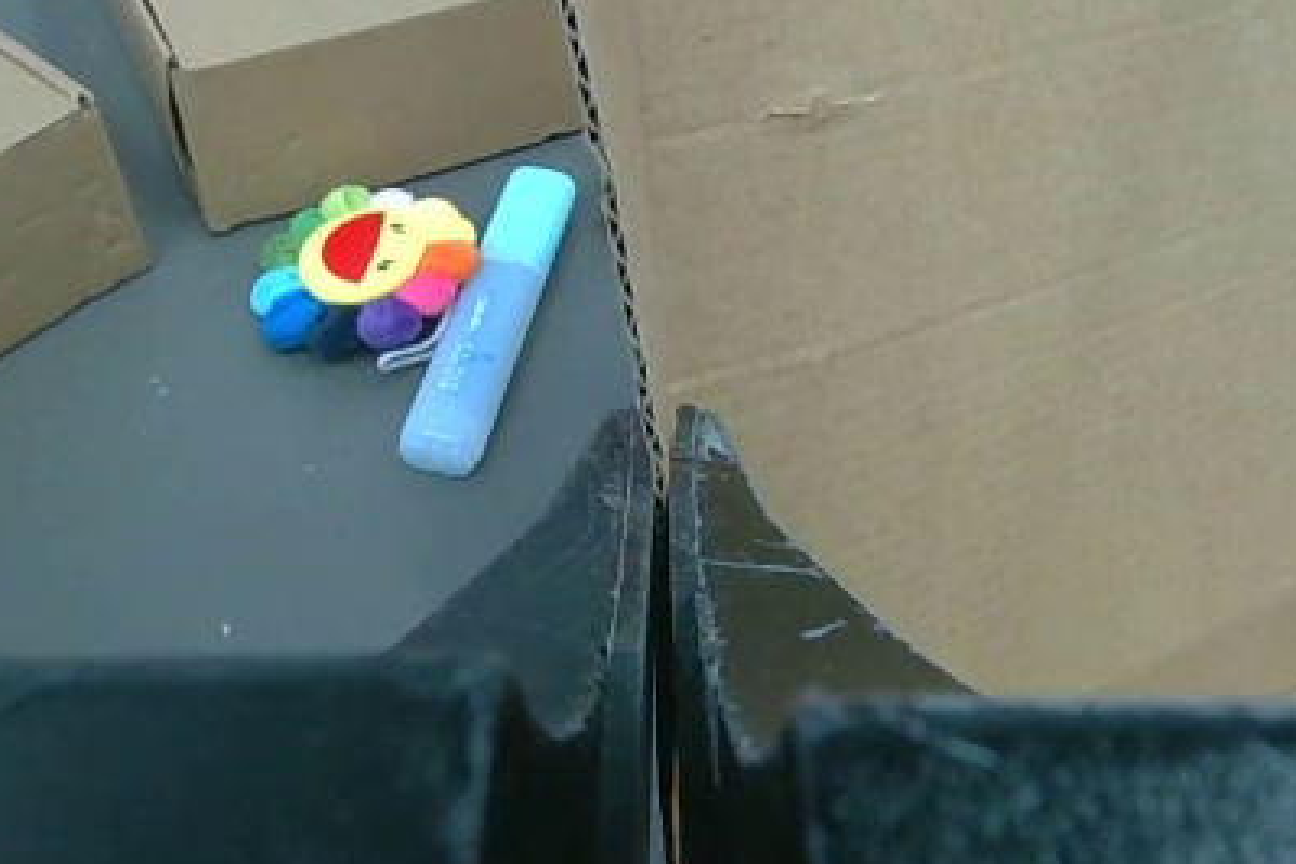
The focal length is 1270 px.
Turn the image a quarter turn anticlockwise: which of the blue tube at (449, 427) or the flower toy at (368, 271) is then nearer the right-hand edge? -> the blue tube
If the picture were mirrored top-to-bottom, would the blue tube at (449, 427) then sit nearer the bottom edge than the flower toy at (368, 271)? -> no
